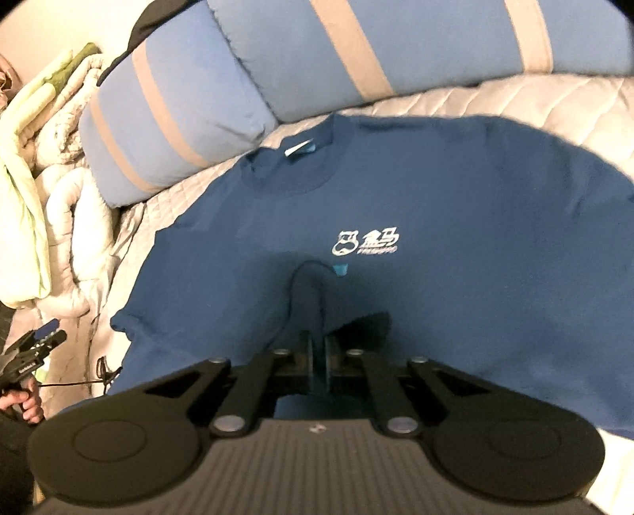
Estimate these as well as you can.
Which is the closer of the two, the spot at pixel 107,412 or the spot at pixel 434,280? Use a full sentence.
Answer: In the depth comparison of the spot at pixel 107,412 and the spot at pixel 434,280, the closer one is the spot at pixel 107,412.
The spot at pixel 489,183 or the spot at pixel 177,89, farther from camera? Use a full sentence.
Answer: Of the spot at pixel 489,183 and the spot at pixel 177,89, the more distant from the viewpoint is the spot at pixel 177,89.
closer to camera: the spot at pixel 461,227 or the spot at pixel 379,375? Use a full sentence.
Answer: Of the spot at pixel 461,227 and the spot at pixel 379,375, the camera is closer to the spot at pixel 379,375.
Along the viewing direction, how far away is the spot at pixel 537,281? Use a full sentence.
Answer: Seen from the camera, the spot at pixel 537,281 lies at a depth of 14.4 cm.
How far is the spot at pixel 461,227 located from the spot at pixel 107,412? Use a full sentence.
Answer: The segment joining the spot at pixel 461,227 and the spot at pixel 107,412 has a length of 22.0 cm.
